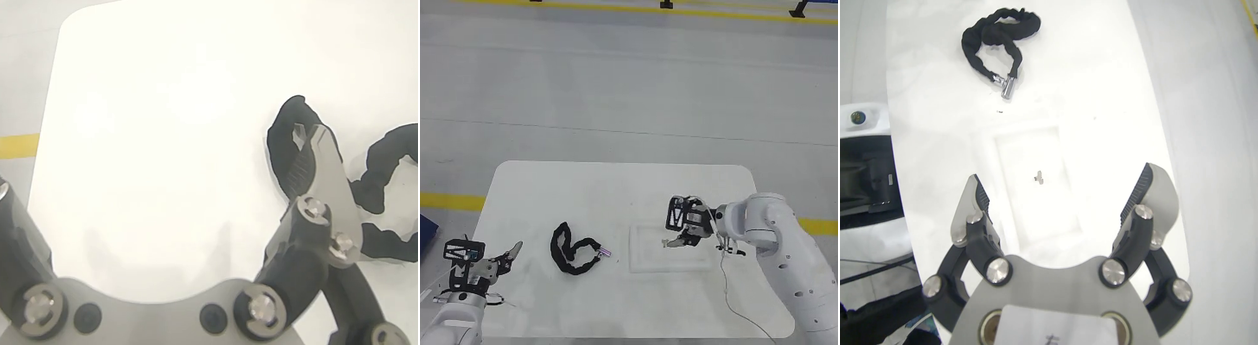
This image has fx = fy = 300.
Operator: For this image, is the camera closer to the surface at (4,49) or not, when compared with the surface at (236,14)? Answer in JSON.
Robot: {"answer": false}
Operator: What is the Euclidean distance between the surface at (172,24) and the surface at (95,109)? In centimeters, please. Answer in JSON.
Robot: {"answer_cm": 17.6}
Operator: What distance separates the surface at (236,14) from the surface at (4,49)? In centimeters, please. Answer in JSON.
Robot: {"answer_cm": 128.5}
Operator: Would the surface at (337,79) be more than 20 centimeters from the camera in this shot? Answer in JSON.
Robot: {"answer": true}
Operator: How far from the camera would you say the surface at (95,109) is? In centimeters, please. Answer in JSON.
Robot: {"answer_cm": 36.0}
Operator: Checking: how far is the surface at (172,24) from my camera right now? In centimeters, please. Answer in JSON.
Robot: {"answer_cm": 41.3}
